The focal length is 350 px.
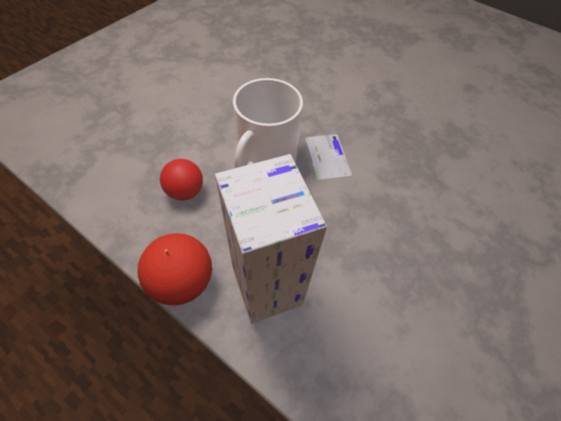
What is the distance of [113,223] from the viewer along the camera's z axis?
465mm

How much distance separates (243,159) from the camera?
502 mm

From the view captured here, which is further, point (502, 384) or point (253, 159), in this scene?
point (253, 159)

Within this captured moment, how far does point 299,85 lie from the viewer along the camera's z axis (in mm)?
631

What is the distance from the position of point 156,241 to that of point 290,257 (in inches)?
6.93

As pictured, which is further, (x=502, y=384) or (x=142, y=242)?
(x=142, y=242)

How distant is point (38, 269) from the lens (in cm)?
125.8

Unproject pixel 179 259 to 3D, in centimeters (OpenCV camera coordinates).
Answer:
(-10.5, 5.1, 36.3)

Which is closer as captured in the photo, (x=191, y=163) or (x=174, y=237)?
(x=174, y=237)

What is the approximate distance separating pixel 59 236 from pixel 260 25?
111.5 cm

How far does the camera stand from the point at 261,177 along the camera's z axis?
10.90 inches

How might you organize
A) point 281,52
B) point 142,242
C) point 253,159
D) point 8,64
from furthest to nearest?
point 8,64, point 281,52, point 253,159, point 142,242

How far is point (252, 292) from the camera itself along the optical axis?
31.6 centimetres

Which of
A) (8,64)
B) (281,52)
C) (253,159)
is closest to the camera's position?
(253,159)

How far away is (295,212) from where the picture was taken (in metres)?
0.26

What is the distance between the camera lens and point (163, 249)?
368mm

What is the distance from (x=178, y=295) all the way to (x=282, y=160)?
18.5 cm

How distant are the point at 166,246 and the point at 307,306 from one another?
17.7cm

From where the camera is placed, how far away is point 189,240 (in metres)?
0.38

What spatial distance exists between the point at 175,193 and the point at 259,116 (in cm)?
17.3

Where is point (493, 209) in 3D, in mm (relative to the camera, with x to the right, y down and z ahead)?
(306, -2, 503)

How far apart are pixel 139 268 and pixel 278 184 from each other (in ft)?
0.63

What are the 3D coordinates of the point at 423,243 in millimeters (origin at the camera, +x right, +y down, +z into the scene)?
(191, 45, 468)
